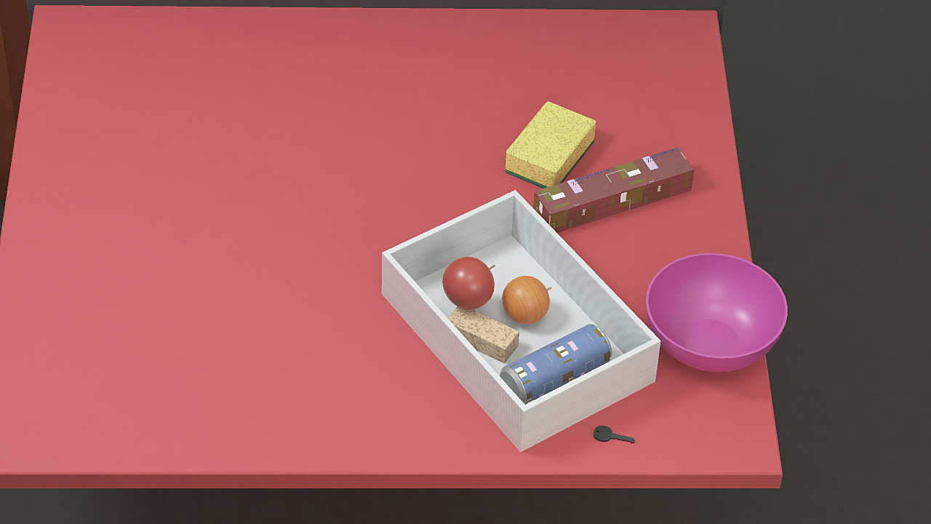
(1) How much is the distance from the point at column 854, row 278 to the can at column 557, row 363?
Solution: approximately 1.18 meters
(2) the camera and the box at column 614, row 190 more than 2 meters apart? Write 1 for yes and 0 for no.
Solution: 1
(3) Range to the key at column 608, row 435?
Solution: approximately 2.89 meters
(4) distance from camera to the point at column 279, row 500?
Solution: approximately 3.61 meters
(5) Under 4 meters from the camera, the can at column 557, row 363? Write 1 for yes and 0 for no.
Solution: 1
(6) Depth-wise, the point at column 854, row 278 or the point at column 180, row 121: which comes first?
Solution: the point at column 180, row 121
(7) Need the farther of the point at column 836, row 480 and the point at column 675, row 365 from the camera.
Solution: the point at column 836, row 480
